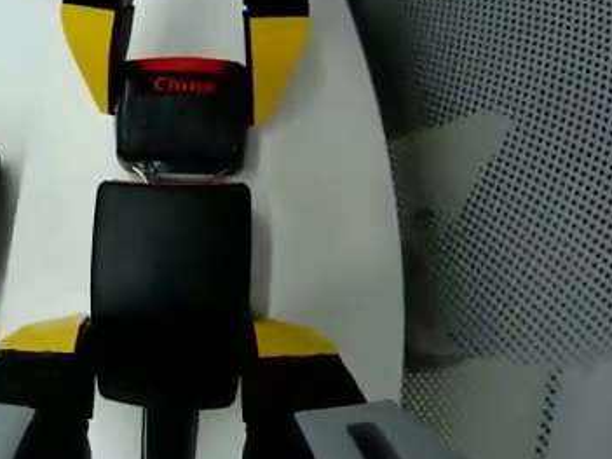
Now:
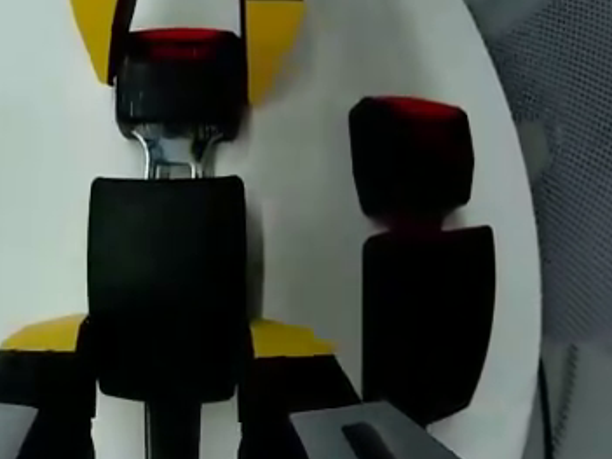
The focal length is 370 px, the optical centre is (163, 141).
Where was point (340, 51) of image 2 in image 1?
[151, 32]
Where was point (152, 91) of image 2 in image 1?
moved
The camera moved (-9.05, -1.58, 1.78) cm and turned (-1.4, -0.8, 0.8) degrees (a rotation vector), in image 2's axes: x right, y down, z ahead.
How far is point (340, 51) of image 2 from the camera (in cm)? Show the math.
In image 1: (151, 32)
Lens distortion: too large to triangulate
Depth by eye ≈ 16.1 cm
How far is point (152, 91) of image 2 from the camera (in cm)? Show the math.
In image 1: it moved, so can't triangulate
Depth by eye ≈ 13.7 cm
